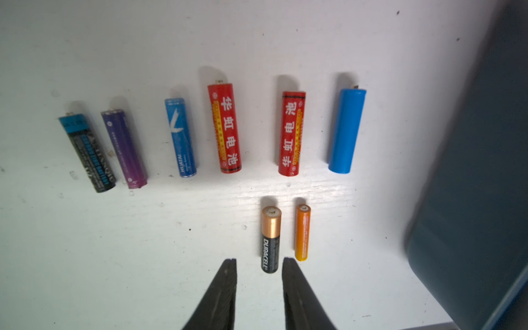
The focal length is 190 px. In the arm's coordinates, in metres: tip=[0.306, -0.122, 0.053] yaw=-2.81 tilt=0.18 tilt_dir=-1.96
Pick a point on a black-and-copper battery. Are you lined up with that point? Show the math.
Black-and-copper battery: at (270, 240)
Where the gripper would land: (255, 214)
Error right in the picture ≈ 0.010 m
Error up in the picture ≈ -0.012 m
Picture right, in the arm's axes = (cos(yaw), sin(yaw)) = (cos(-2.81), sin(-2.81)) = (-0.946, -0.326)
Picture up, in the arm's axes = (-sin(yaw), cos(yaw)) = (0.326, -0.946)
Move = error right × picture right + error up × picture up = 0.010 × (-0.946, -0.326) + (-0.012) × (0.326, -0.946) = (-0.013, 0.008) m
Target = tip + move = (0.306, -0.122) + (-0.013, 0.008) = (0.293, -0.114) m
Distance to move = √((-0.013)² + 0.008²) = 0.015 m
Lined up (within 0.02 m)? 0.015 < 0.02, so yes
